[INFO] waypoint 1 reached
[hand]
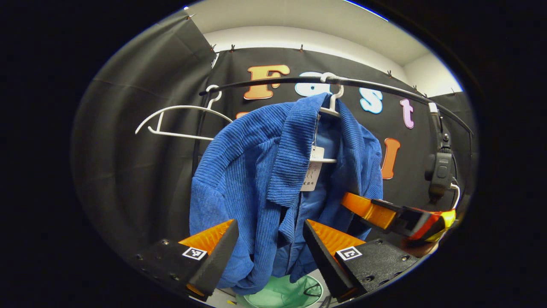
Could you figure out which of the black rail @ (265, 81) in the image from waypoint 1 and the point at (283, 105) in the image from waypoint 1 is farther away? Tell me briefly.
the black rail @ (265, 81) in the image from waypoint 1
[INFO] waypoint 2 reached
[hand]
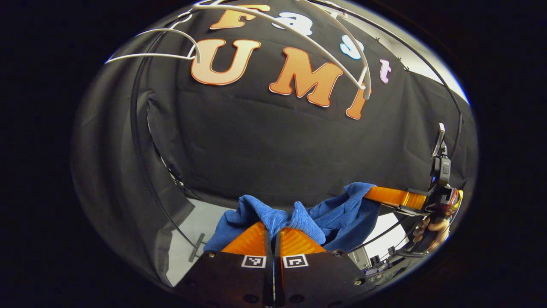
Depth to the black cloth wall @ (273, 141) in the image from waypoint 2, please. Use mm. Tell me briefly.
756 millimeters.
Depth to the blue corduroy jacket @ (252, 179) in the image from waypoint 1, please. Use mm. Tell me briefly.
Maybe 182 millimeters.
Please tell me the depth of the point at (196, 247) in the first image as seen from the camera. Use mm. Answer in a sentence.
It's 69 millimeters away.
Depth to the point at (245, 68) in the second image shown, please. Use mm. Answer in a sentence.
That's 501 millimeters.
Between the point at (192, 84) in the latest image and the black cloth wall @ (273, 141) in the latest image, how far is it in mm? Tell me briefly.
Approximately 576 millimeters.
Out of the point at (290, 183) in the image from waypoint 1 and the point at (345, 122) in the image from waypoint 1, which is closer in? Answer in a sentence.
I'd say the point at (290, 183) in the image from waypoint 1.
